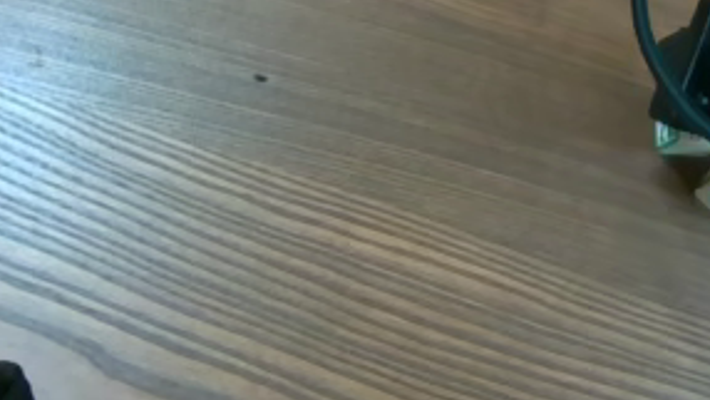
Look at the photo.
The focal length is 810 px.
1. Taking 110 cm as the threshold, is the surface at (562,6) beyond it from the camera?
no
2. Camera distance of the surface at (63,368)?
41.3 cm
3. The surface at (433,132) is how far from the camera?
45.0 cm
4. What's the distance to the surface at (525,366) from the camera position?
43.1 cm
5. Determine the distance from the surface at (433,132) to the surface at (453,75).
3.6 cm
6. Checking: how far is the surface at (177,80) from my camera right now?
44.2 cm
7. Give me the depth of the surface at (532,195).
44.8 cm
